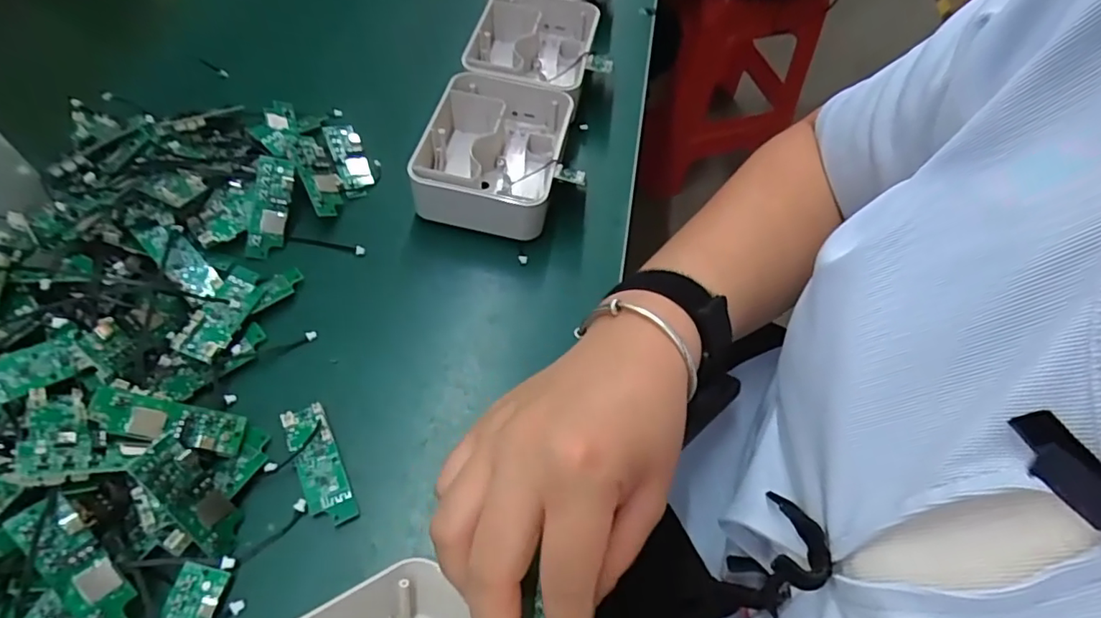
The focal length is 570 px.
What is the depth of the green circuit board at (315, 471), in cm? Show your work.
Edges: (300, 409), (340, 525)
True size ≈ 6.8 cm
Size in the image = √((340 - 300)² + (525 - 409)²) = 123 px
Depth = focal length · true size / size in the image = 570 · 6.8 / 123 = 31.5 cm
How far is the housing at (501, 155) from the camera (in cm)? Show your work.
Edges: (505, 78), (468, 229)
True size ≈ 11.9 cm
Size in the image = √((505 - 468)² + (229 - 78)²) = 155 px
Depth = focal length · true size / size in the image = 570 · 11.9 / 155 = 43.8 cm
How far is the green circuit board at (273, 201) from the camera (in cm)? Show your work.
Edges: (277, 158), (262, 258)
True size ≈ 7.1 cm
Size in the image = √((277 - 262)² + (258 - 158)²) = 101 px
Depth = focal length · true size / size in the image = 570 · 7.1 / 101 = 40.1 cm
